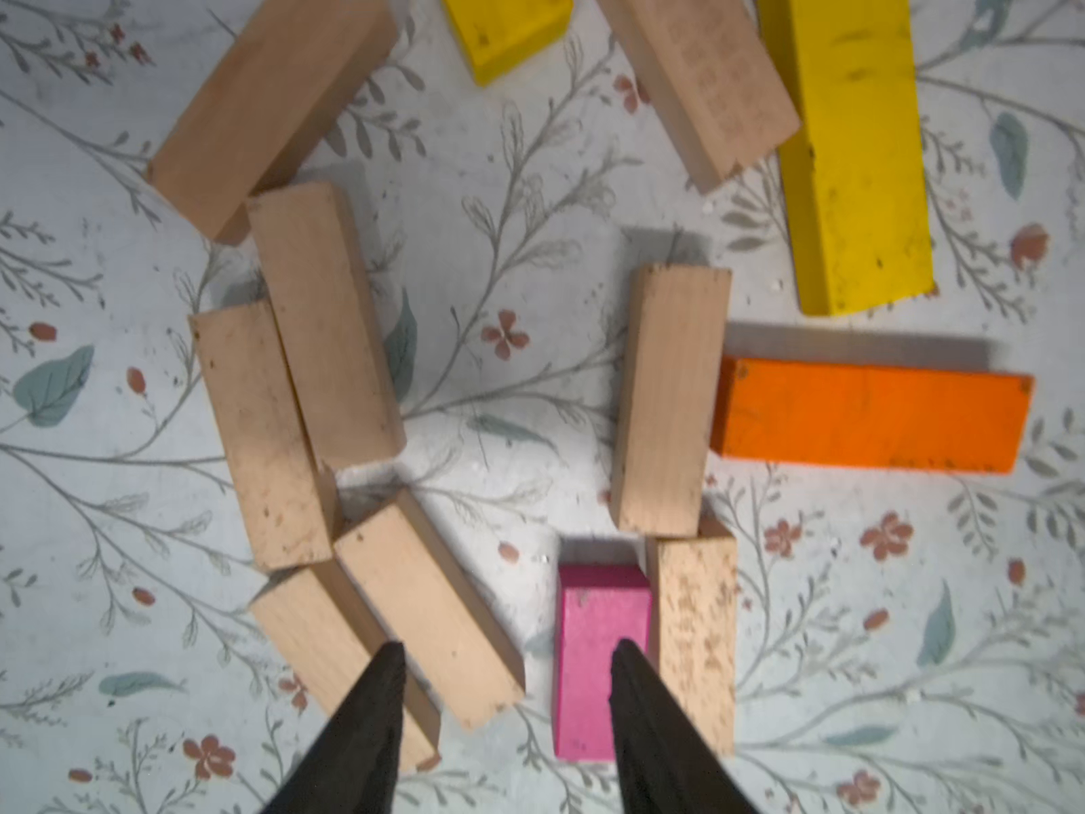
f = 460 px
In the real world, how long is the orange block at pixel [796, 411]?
About 8.9 centimetres, I think.
